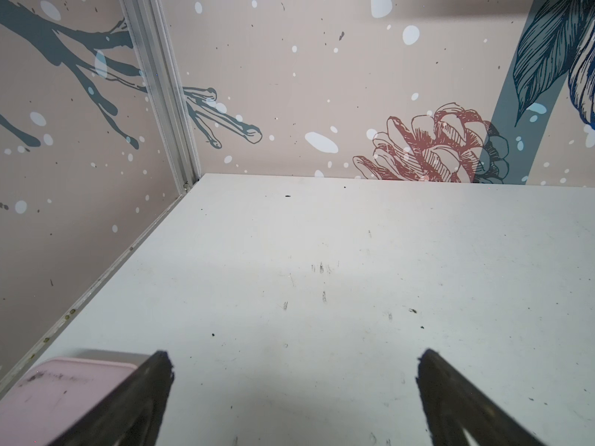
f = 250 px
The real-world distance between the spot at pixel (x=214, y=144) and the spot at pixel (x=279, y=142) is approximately 5.2 in.
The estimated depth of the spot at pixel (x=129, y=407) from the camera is 2.8 in.
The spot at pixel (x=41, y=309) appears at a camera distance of 10.7 in.
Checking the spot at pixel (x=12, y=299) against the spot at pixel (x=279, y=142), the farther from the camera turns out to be the spot at pixel (x=279, y=142).
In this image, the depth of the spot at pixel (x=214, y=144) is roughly 19.3 in.
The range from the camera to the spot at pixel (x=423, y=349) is 8.4 in.
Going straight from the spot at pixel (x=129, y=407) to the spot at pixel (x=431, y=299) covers 10.1 in.
